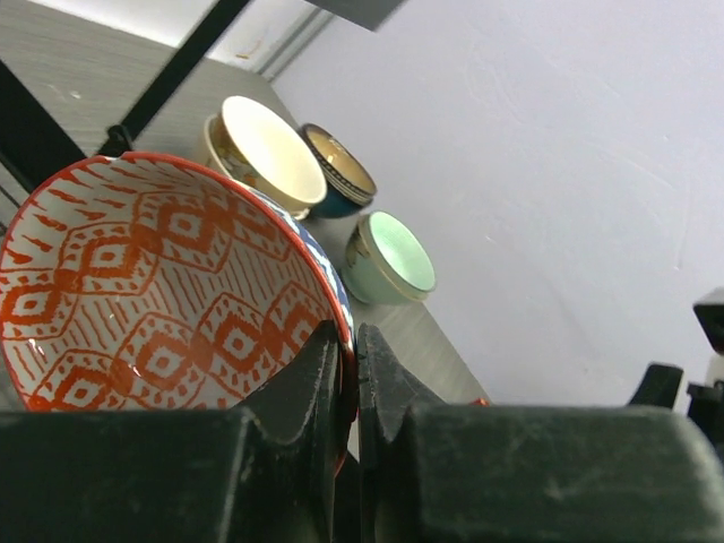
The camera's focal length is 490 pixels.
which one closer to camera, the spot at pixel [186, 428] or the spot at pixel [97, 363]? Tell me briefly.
The spot at pixel [186, 428] is closer to the camera.

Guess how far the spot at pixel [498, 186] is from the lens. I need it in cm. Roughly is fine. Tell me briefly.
I'd say 69 centimetres.

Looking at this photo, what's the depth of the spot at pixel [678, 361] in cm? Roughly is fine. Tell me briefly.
That's 65 centimetres.

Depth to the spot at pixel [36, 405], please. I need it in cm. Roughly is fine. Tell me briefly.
Depth: 16 centimetres.

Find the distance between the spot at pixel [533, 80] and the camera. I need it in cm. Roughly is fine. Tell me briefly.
It's roughly 65 centimetres from the lens.

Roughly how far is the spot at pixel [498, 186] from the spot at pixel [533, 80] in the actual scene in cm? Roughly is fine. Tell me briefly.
roughly 14 centimetres

